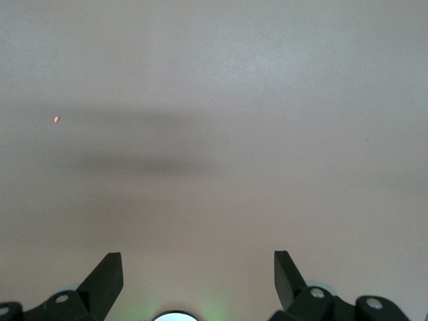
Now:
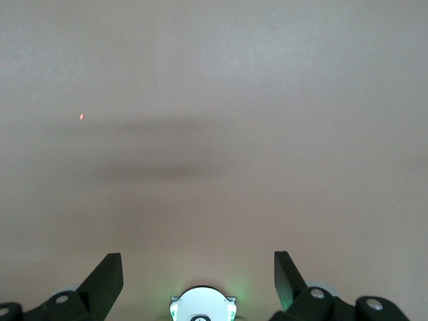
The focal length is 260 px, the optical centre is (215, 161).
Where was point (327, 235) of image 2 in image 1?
[312, 264]
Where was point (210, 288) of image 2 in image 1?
[185, 314]
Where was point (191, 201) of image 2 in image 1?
[172, 220]
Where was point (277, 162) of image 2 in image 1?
[268, 186]
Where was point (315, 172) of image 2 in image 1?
[307, 200]
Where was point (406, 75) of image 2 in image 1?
[407, 108]
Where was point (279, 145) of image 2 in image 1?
[271, 168]
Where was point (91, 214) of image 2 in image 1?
[58, 226]
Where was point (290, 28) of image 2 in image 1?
[295, 46]
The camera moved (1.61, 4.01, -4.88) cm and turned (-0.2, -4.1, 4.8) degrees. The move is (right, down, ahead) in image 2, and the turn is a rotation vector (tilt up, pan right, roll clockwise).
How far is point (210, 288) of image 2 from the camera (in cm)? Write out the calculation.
Match in image 1: (185, 314)
Lens distortion: small
Without the rotation = (185, 314) rotated by (0.2, 4.1, -4.8) degrees = (217, 313)
Shift in y = 313 − 288 = 25 px
Pixels from centre = 313 − 161 = 152 px
Depth = (focal length × move down − pixels from centre × move ahead) ÷ shift = (260 × 4.01 − 152 × (-4.88)) ÷ 25 = (1042.6 − (-741.76)) ÷ 25 = 1784.36 ÷ 25 = 71.4 cm
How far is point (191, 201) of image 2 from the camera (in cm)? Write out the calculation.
Match in image 1: (172, 220)
Lens distortion: small
Without the rotation = (172, 220) rotated by (0.2, 4.1, -4.8) degrees = (196, 221)
Shift in y = 221 − 201 = 20 px
Pixels from centre = 221 − 161 = 60 px
Depth = (focal length × move down − pixels from centre × move ahead) ÷ shift = (260 × 4.01 − 60 × (-4.88)) ÷ 20 = (1042.6 − (-292.8)) ÷ 20 = 1335.4 ÷ 20 = 66.8 cm
